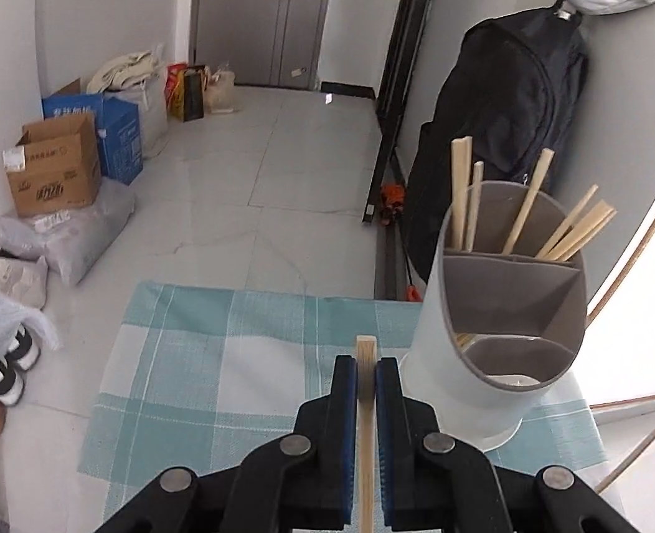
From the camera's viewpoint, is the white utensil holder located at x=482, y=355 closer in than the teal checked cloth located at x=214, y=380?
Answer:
Yes
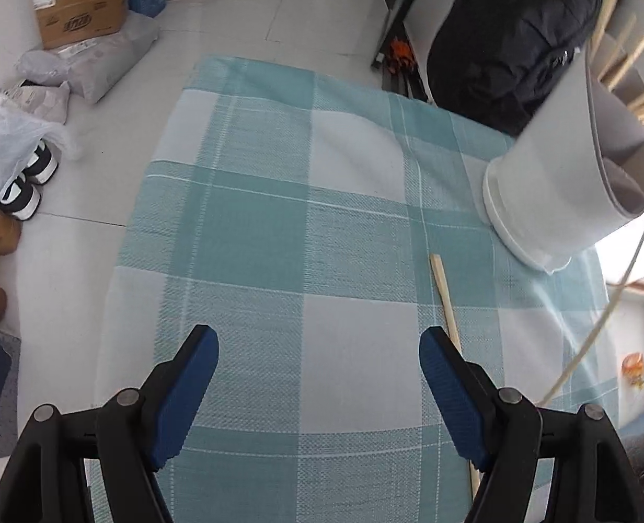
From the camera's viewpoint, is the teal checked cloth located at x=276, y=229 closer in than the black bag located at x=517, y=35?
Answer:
Yes
